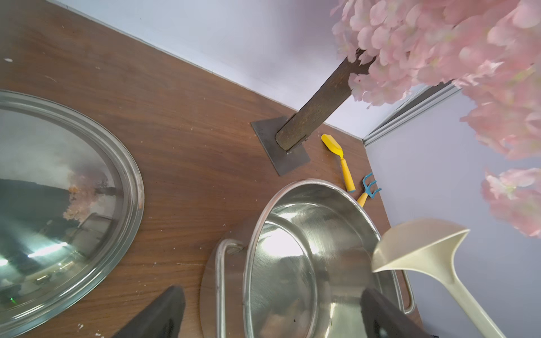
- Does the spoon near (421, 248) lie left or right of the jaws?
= right
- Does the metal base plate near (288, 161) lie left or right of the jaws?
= right
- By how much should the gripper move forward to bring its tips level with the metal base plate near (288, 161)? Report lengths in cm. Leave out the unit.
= 41
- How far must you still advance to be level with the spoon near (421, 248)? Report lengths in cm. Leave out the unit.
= 8
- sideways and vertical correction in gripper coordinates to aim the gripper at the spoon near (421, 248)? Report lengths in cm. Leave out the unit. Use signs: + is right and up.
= (15, -6)
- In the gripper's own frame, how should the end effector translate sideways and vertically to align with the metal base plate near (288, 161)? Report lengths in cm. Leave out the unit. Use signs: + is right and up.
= (5, -10)
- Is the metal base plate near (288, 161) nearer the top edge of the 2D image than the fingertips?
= yes
